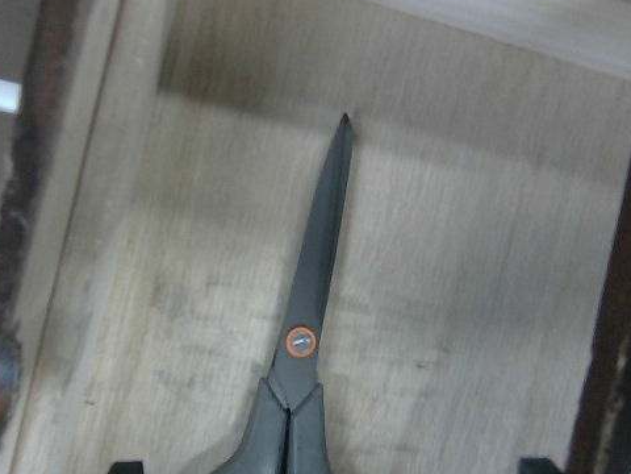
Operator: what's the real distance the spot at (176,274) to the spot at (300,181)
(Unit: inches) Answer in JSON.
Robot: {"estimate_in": 2}
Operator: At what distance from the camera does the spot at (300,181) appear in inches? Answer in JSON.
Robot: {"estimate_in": 9}
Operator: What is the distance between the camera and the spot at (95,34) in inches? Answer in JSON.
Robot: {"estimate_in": 6}
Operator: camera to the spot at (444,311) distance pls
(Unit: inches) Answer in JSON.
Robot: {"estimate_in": 9}
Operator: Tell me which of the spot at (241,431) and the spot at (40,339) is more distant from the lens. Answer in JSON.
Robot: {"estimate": "spot at (241,431)"}
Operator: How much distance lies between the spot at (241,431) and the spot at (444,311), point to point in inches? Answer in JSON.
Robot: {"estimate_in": 3}
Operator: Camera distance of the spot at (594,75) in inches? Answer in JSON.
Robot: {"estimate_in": 9}
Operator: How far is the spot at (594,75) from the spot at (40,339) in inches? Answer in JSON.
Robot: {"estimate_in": 8}
